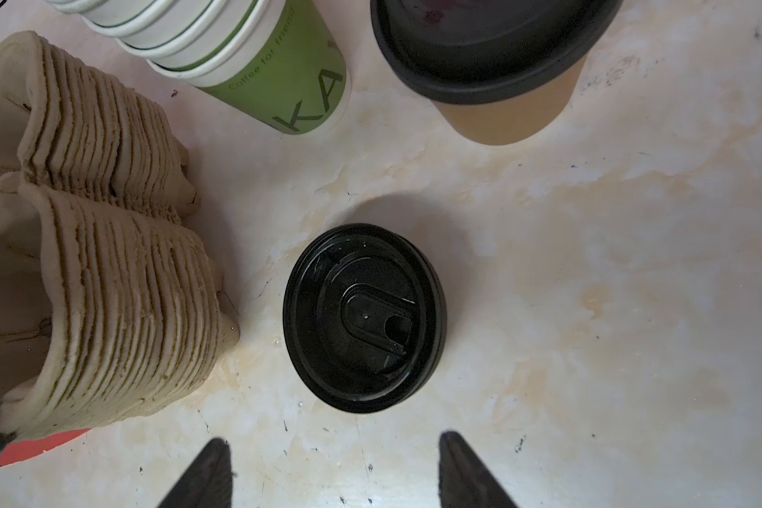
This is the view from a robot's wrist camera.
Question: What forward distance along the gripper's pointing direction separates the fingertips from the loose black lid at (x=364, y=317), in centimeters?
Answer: 11.7 cm.

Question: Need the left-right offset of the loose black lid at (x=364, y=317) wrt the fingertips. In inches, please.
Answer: 0.6 in right.

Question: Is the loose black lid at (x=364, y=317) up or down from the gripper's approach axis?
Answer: Down.

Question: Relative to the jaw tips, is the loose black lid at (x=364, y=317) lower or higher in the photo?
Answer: Higher.

